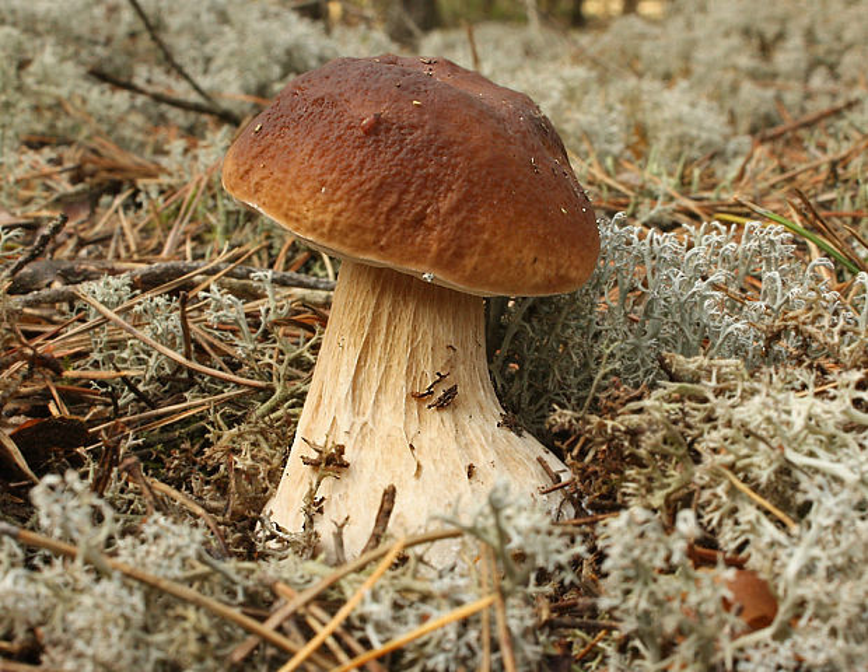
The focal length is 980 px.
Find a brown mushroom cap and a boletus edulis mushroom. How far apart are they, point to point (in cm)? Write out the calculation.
Brown mushroom cap: at (419, 175), depth ≈ 25.6 cm
Boletus edulis mushroom: at (412, 282), depth ≈ 28.5 cm
Offset across the image ≈ 2.6 cm
Depth offset = 28.5 - 25.6 = 2.9 cm
Total distance = √(offset across the image² + depth offset²) = √(2.6² + 2.9²) = 3.9 cm
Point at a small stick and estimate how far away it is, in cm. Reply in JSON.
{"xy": [329, 583], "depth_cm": 23.6}
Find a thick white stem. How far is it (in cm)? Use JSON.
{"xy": [401, 422], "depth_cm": 28.5}
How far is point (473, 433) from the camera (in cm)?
29.1
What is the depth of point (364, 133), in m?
0.26
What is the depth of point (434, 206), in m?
0.25
